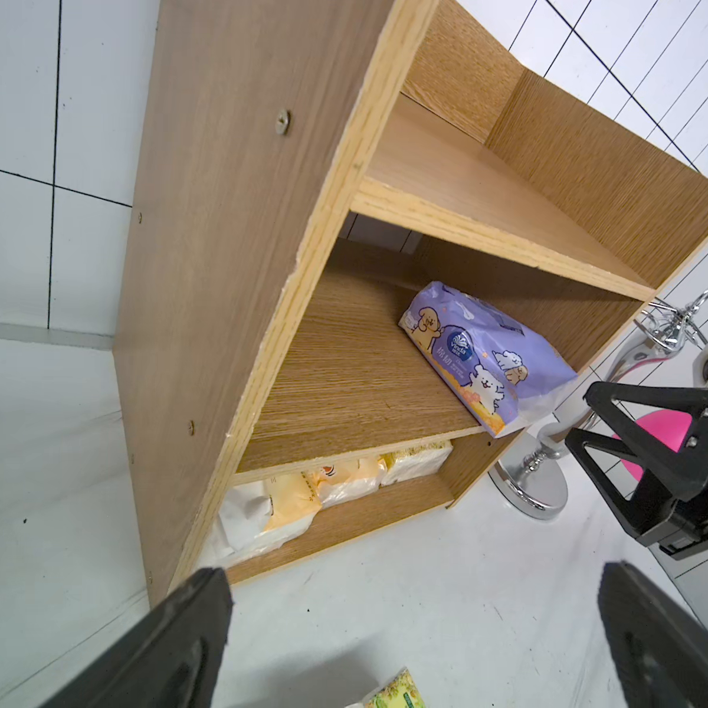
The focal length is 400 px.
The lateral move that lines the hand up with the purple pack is 3.3 inches to the right.
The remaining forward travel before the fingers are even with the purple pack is 8.3 inches.
